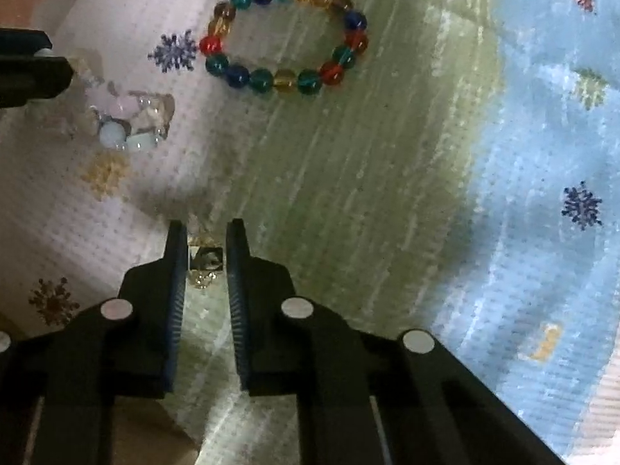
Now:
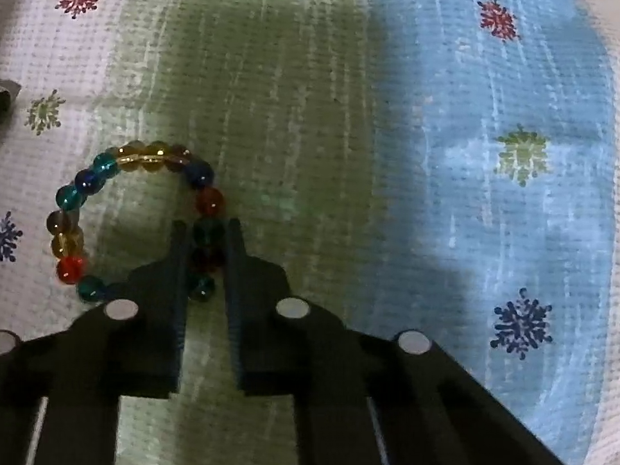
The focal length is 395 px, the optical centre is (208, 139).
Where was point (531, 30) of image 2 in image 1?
[604, 12]
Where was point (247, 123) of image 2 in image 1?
[410, 4]
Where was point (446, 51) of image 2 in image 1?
[546, 2]
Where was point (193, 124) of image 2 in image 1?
out of view
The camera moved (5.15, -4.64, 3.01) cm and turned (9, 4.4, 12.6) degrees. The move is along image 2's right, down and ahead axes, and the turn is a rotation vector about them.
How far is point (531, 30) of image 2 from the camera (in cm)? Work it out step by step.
In image 1: (604, 12)
Lens distortion: too large to triangulate
Depth ≈ 12.1 cm
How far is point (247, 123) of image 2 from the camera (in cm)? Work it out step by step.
In image 1: (410, 4)
Lens distortion: too large to triangulate
Depth ≈ 13.6 cm
